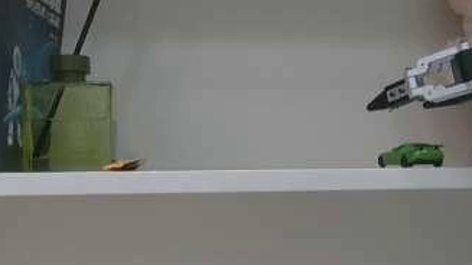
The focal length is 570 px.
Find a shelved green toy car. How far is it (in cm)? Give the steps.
Location: (410, 154)
Edges: (378, 155), (443, 155)
Size in the image = 443 - 378 = 65 px
Real size ~ 6.8 cm
Depth = focal length * real size / size in the image = 570 * 6.8 / 65 = 59.6 cm
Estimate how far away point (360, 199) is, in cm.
72.8
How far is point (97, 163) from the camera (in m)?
0.568
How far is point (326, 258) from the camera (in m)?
0.726
